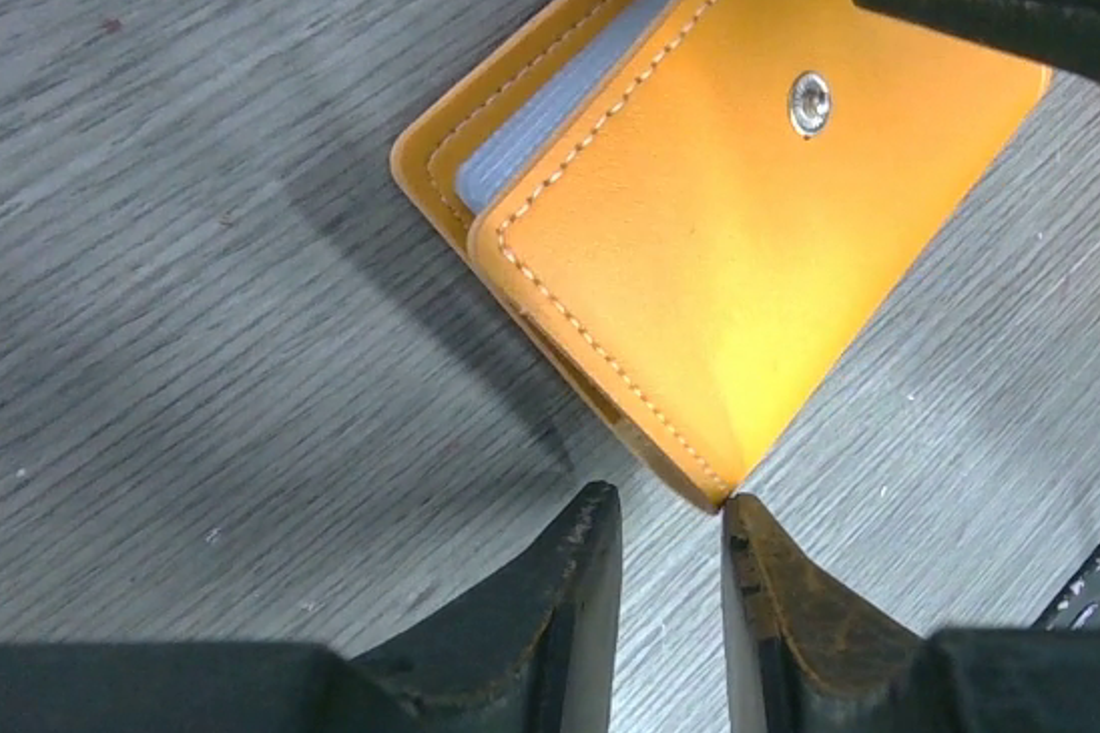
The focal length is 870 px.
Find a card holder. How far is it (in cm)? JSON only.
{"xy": [701, 235], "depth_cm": 11.9}
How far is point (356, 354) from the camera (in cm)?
12.2
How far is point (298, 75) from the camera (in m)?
0.107
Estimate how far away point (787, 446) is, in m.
0.185
